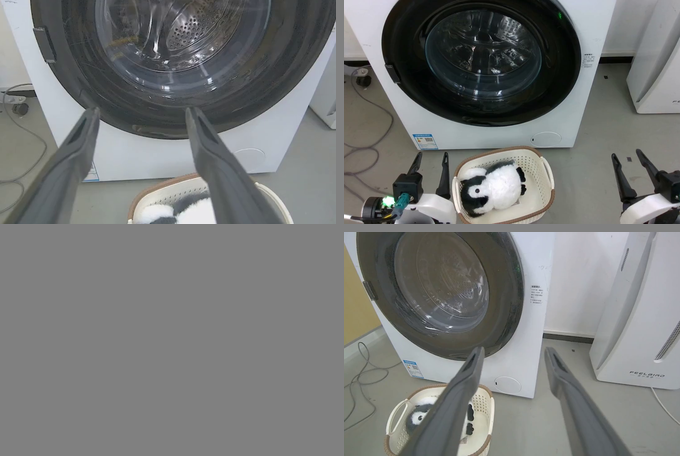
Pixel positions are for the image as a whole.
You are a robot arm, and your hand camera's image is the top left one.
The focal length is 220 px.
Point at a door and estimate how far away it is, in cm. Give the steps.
Pixel: (69, 35)
Opposite edges: (37, 42), (325, 42)
Size in pixels = 325 − 37 = 288 px
Real size ≈ 48.4 cm
Distance from the camera = focal length × real size ÷ size in pixels = 220 × 48.4 ÷ 288 = 37.0 cm
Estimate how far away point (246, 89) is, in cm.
43.3
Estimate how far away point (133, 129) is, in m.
0.481
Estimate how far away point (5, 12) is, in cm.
36.4
